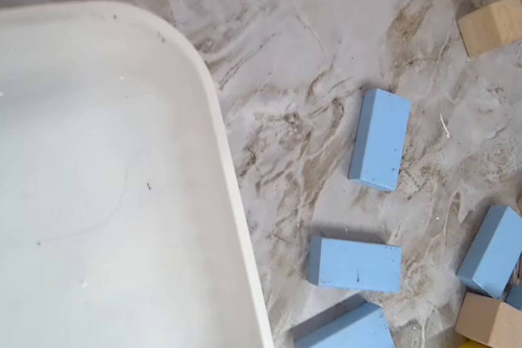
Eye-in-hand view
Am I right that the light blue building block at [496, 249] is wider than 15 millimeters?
Yes
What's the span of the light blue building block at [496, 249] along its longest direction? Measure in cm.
About 6.4 centimeters
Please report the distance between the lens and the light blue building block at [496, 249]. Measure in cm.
About 30.9 centimeters
